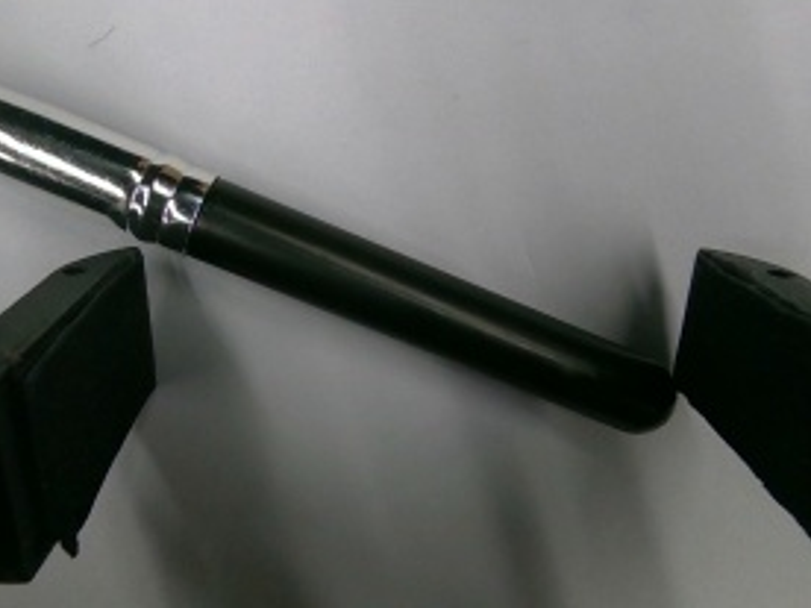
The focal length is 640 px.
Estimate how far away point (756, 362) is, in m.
0.074
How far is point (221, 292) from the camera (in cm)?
9.8
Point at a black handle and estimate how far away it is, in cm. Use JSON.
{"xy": [257, 239], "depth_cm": 8.6}
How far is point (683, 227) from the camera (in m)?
0.101
